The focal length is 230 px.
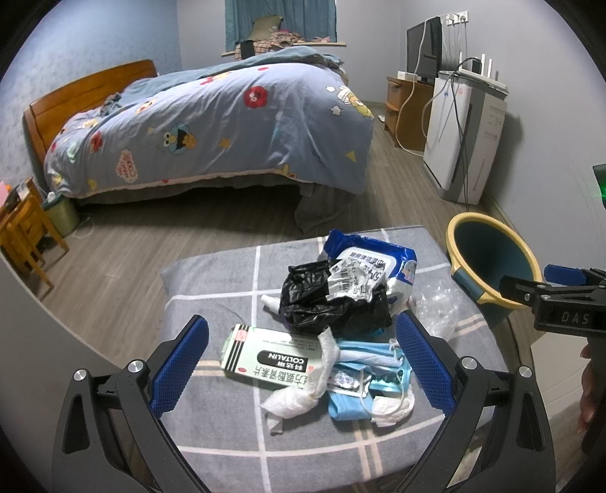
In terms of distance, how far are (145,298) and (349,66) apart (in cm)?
316.5

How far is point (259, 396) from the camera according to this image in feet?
0.819

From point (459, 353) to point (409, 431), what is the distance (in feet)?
0.450

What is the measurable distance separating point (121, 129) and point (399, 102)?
1.583 metres

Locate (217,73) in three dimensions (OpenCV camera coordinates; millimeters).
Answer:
(-343, -709, 687)

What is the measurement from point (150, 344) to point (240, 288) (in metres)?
0.403

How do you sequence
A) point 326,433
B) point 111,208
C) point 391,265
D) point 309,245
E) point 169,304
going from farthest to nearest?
point 111,208 → point 309,245 → point 169,304 → point 391,265 → point 326,433

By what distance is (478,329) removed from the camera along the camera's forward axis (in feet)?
0.918

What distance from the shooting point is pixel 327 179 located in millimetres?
668

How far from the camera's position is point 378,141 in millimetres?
1496

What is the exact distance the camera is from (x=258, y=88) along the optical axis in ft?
1.843

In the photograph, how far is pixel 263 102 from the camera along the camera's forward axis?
1.894 ft

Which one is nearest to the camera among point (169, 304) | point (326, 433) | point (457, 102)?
point (326, 433)

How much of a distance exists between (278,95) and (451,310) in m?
0.666

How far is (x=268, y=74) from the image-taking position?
0.569m

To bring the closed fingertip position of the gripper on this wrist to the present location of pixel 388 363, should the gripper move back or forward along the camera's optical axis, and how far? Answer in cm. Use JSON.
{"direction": "forward", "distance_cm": 10.0}

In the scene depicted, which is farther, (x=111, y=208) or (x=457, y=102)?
(x=111, y=208)

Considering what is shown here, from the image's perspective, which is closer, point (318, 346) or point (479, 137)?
point (318, 346)

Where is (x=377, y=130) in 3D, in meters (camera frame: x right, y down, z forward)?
(0.620, -1.013, 1.711)

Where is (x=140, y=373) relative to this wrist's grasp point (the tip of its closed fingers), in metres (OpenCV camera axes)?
(-0.056, 0.008, -0.072)

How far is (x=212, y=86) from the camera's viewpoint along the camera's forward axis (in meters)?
0.596

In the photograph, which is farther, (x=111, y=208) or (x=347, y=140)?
(x=111, y=208)

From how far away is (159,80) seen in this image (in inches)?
39.98

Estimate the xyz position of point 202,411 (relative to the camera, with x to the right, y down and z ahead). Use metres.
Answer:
(-0.131, 0.207, 0.227)

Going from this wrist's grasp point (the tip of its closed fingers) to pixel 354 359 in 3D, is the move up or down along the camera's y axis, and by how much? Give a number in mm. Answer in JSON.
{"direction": "down", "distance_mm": 89}

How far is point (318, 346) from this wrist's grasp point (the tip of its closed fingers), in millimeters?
172

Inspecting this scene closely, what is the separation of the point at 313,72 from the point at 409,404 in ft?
2.712
